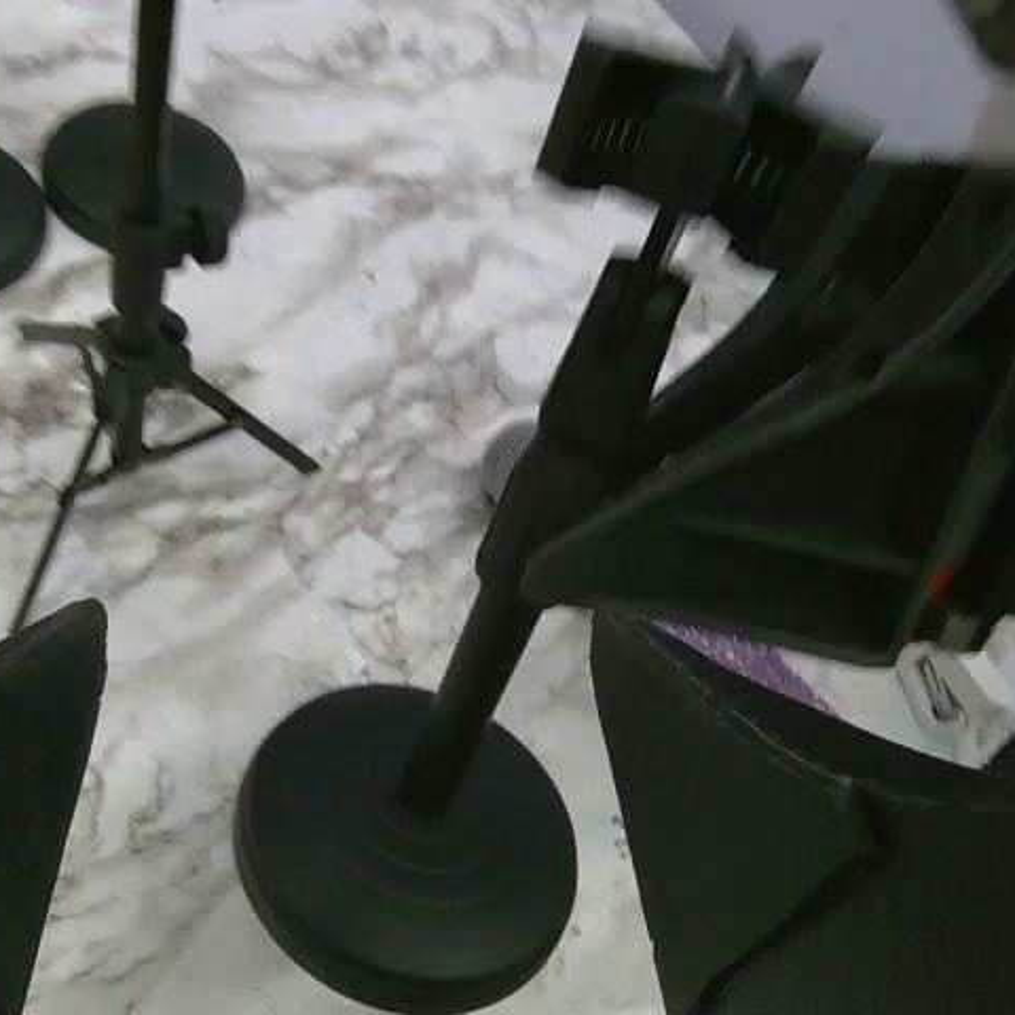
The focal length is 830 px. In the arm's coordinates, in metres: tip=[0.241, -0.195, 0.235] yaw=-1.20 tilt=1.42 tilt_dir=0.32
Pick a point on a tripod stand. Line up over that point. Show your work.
Tripod stand: pixel (136, 354)
Spot straight below the gripper: (235, 798)
Gap right in the picture ≈ -0.055 m
Gap up in the picture ≈ 0.148 m
Picture right, in the arm's axes = (cos(yaw), sin(yaw)) = (cos(-1.20), sin(-1.20)) = (0.362, -0.932)
Picture up, in the arm's axes = (-sin(yaw), cos(yaw)) = (0.932, 0.362)
Move = gap right × picture right + gap up × picture up = -0.055 × (0.362, -0.932) + 0.148 × (0.932, 0.362) = (0.118, 0.105) m
Goal = tip + move = (0.241, -0.195) + (0.118, 0.105) = (0.359, -0.090) m
Length of the move = √(0.118² + 0.105²) = 0.158 m
Lined up before the move (within 0.02 m)? 0.158 ≥ 0.02, so no
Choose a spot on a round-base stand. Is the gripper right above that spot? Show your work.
Round-base stand: pixel (413, 914)
Spot straight below the gripper: (235, 798)
Gap right in the picture ≈ 0.049 m
Gap up in the picture ≈ -0.036 m
Picture right, in the arm's axes = (cos(yaw), sin(yaw)) = (cos(-1.20), sin(-1.20)) = (0.362, -0.932)
Picture up, in the arm's axes = (-sin(yaw), cos(yaw)) = (0.932, 0.362)
Move = gap right × picture right + gap up × picture up = 0.049 × (0.362, -0.932) + (-0.036) × (0.932, 0.362) = (-0.016, -0.059) m
Goal = tip + move = (0.241, -0.195) + (-0.016, -0.059) = (0.225, -0.254) m
Length of the move = √((-0.016)² + (-0.059)²) = 0.061 m
Lined up (within 0.02 m)? 0.061 ≥ 0.02, so no
